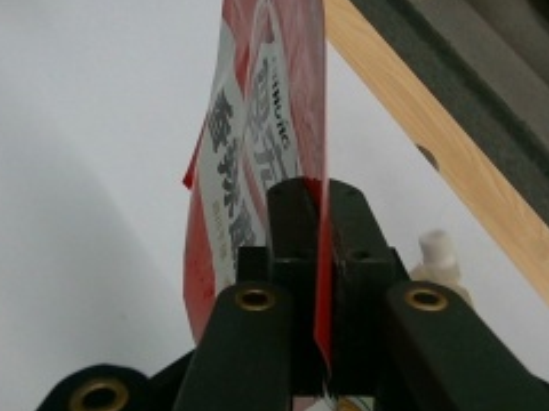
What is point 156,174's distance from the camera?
1.383 feet

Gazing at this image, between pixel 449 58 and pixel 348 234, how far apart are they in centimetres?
157.4

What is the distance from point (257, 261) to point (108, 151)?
0.360 metres

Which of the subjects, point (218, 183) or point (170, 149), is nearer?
point (218, 183)

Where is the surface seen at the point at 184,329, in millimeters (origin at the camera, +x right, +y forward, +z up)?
(-68, 377, -94)

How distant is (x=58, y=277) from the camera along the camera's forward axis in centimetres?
36.8

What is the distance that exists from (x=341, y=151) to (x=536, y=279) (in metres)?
0.237

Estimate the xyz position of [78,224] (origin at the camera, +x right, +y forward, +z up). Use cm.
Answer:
(-15.3, 38.7, -1.5)

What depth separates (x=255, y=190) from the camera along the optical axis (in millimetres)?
152

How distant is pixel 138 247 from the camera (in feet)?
1.288

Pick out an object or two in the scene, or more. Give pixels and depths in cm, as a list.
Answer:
- packet (268, 129): 13.1 cm

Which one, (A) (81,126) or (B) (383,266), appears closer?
(B) (383,266)

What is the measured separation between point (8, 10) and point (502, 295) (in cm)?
52.9

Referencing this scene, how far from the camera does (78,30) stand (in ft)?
1.511

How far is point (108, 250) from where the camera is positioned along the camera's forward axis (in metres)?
0.386

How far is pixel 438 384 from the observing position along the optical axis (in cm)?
5.7

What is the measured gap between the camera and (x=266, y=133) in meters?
0.136

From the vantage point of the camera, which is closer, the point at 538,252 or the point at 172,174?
the point at 172,174
